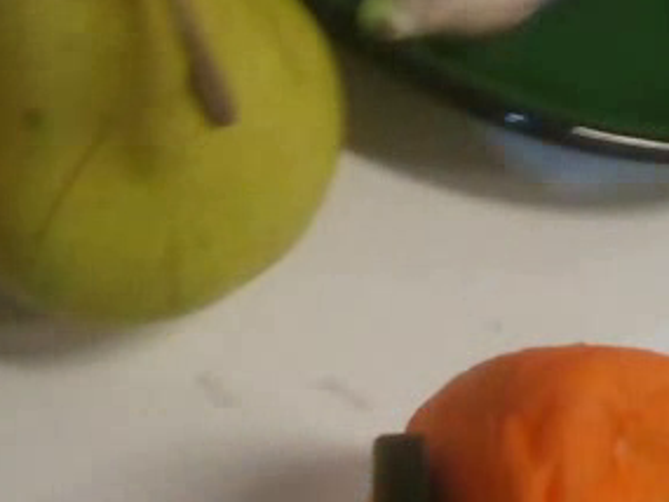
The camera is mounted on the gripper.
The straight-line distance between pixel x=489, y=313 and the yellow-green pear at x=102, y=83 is 4.3 inches.
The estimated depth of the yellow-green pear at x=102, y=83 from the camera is 8.0 inches.
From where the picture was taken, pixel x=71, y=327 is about 10.4 inches away.
